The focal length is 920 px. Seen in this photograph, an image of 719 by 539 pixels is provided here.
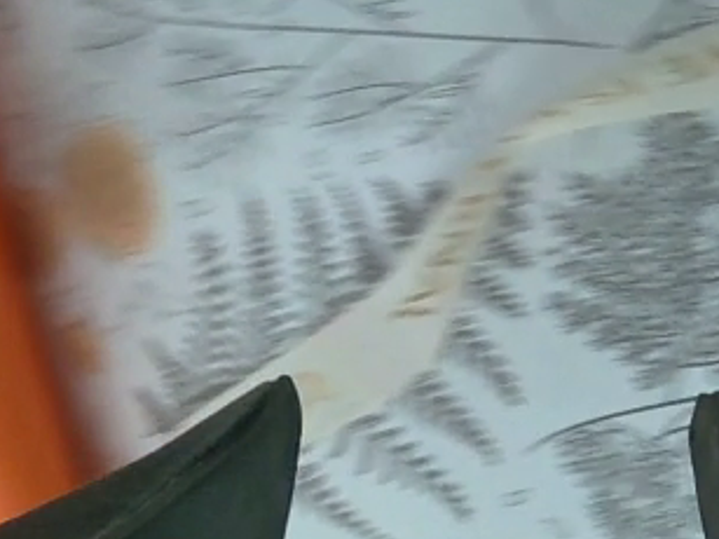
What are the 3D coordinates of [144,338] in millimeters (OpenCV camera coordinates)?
(-63, 21, 288)

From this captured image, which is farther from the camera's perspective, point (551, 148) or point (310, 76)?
point (310, 76)

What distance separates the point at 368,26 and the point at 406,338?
0.074 m

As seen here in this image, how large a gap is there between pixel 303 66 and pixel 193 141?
0.045 metres

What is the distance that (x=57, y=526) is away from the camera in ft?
0.305

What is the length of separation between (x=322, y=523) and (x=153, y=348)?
74 mm

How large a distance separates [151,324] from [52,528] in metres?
0.196

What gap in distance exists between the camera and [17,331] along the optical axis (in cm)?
30.0

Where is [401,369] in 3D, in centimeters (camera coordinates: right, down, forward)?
(1.1, 2.5, 22.9)

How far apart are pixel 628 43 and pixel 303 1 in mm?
81

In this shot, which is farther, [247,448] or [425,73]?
[425,73]

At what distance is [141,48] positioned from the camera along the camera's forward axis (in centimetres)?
25.6

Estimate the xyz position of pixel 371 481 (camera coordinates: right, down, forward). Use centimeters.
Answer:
(0.3, 5.6, 24.6)

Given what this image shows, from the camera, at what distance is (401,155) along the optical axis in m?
0.213

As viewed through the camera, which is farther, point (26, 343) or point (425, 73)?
point (26, 343)

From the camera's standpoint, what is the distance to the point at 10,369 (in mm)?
294

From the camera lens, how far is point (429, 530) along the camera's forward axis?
23.7 cm

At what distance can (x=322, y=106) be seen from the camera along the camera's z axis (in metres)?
0.224

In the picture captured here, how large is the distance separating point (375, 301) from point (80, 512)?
0.450ft

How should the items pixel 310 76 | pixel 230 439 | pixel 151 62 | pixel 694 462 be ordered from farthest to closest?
pixel 151 62, pixel 310 76, pixel 694 462, pixel 230 439

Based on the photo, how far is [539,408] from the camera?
0.678 feet

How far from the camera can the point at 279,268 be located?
0.246 m

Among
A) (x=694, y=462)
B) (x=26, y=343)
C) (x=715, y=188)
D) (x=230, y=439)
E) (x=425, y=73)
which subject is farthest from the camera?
(x=26, y=343)
